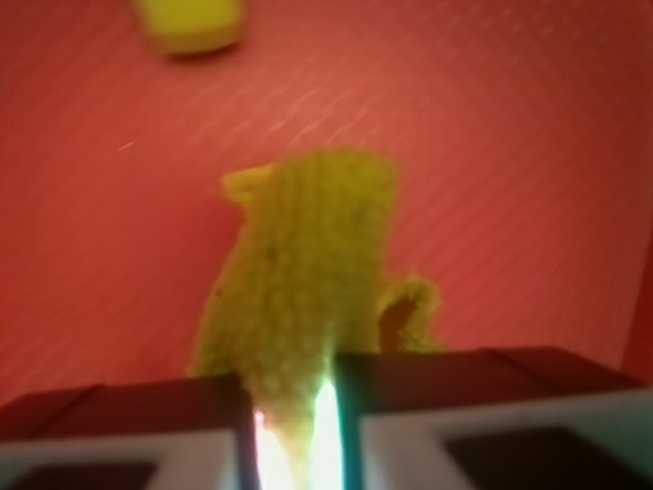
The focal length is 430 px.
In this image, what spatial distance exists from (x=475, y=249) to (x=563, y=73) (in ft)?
0.227

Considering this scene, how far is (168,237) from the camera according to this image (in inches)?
5.83

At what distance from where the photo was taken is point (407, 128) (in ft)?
0.488

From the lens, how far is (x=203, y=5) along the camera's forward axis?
0.108 meters

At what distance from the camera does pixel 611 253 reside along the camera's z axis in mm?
168

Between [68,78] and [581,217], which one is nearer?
[68,78]

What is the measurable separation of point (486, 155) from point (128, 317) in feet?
0.473

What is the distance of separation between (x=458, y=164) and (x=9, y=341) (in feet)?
0.600

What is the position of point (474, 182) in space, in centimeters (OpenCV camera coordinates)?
(5.3, -2.2, 15.6)

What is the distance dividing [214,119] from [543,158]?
0.386ft

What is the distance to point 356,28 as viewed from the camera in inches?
5.47

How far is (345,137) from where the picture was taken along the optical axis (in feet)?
0.482

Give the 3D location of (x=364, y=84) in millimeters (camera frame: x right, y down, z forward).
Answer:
(13, -54, 144)

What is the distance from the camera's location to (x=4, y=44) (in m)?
0.127

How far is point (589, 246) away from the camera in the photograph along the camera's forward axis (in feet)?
0.547

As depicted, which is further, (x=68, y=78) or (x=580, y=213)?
(x=580, y=213)

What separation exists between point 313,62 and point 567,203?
0.107 meters

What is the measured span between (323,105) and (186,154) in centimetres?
4.9

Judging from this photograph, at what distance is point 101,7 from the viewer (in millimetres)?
128

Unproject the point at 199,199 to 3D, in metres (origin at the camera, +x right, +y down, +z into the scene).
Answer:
(-0.044, -0.016, 0.146)
